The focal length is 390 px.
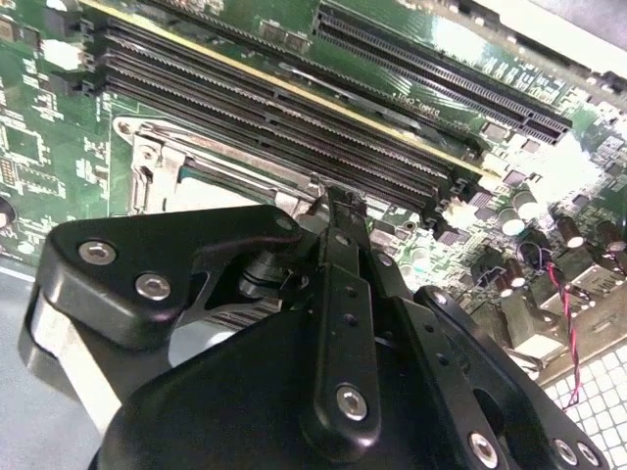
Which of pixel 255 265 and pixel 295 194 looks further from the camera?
pixel 295 194

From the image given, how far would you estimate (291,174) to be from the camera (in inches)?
6.27

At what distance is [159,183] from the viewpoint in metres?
0.165

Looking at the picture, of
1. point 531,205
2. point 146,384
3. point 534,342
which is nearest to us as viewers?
point 146,384

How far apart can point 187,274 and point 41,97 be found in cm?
13.0

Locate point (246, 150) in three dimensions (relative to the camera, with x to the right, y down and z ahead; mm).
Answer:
(-26, -33, 155)

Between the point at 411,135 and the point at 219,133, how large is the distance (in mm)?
73

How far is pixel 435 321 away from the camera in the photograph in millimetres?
96

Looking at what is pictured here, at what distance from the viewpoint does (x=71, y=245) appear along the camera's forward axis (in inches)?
2.68

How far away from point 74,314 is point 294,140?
102mm

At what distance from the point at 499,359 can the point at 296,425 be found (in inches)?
2.49

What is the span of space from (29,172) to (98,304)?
155mm

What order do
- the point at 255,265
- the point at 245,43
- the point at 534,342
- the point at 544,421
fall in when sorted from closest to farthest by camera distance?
the point at 544,421, the point at 255,265, the point at 245,43, the point at 534,342

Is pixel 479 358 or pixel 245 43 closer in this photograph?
pixel 479 358

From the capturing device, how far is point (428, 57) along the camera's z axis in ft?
0.385

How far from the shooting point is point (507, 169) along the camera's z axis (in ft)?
0.486

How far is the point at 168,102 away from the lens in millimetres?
145

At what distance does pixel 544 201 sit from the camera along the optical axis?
15.5 centimetres

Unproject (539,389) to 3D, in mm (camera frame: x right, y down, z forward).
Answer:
(55, 38, 94)

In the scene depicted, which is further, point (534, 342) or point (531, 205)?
point (534, 342)

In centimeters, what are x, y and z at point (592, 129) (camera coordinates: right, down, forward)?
(9.8, -3.6, 13.4)

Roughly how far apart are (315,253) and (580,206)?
0.114m

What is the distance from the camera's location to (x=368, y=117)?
13.8 cm
